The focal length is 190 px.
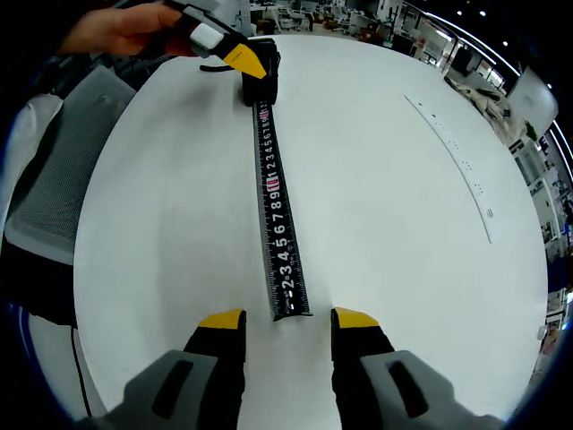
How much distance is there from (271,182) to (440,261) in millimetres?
182

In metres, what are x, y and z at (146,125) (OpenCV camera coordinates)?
(-0.226, -0.150, 0.206)

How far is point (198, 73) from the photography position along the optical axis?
0.27 m

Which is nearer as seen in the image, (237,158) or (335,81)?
(237,158)

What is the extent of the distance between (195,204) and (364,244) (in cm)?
15.2

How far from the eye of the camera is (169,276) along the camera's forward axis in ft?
0.43

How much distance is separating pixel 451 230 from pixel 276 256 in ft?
0.64

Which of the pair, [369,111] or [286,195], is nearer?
[286,195]

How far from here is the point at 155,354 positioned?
104 millimetres

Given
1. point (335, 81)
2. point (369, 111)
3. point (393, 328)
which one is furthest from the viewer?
point (335, 81)

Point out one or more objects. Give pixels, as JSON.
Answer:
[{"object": "grey mesh office chair", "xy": [64, 162]}]

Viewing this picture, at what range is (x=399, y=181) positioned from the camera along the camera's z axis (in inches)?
6.85

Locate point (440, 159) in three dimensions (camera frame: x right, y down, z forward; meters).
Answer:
(0.214, -0.087, 0.195)

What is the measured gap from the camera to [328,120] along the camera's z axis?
0.20m

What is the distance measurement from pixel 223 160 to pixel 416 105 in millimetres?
352

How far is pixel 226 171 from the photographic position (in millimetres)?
170

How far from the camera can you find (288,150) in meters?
0.18

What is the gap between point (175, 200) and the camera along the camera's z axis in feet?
0.52
